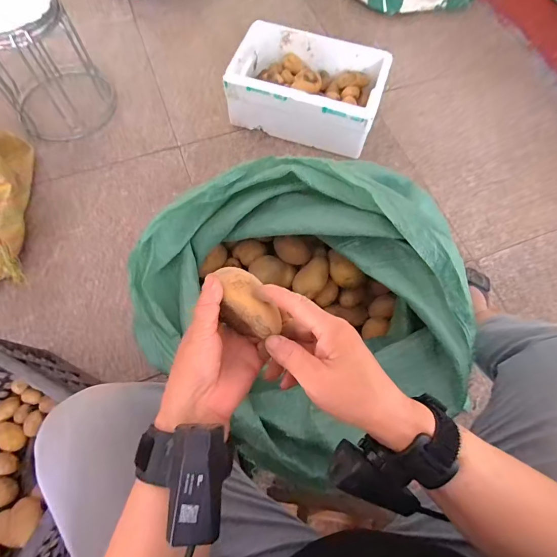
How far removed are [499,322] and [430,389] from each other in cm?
25.2

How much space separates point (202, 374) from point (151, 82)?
1117mm

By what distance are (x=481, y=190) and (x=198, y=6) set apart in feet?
3.850

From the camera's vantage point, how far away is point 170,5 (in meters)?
1.227

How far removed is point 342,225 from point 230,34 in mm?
1109

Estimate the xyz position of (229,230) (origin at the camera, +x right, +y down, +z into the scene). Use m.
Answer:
(-0.077, -0.076, 0.532)

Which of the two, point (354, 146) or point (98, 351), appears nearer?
point (98, 351)

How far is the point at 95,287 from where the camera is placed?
2.675 ft

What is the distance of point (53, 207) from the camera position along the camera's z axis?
2.882 feet

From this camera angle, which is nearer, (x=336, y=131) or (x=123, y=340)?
(x=123, y=340)

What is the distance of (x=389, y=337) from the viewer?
0.554m

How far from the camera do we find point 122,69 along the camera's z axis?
3.534 feet

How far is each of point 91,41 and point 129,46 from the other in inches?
4.31

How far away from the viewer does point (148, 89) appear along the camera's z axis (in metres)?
1.062

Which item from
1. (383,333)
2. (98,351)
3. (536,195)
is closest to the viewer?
(383,333)

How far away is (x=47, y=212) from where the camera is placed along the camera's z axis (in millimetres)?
873

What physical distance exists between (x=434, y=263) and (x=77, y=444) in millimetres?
416

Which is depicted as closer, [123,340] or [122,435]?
[122,435]

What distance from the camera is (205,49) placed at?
3.799ft

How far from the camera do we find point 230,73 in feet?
2.894

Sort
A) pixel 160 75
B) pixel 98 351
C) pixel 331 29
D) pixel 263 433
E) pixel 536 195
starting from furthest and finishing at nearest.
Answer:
1. pixel 331 29
2. pixel 160 75
3. pixel 536 195
4. pixel 98 351
5. pixel 263 433

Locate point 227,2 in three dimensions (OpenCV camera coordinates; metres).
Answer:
(-0.188, -1.013, 1.249)

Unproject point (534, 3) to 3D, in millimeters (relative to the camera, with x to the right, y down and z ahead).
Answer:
(849, -911, 1127)
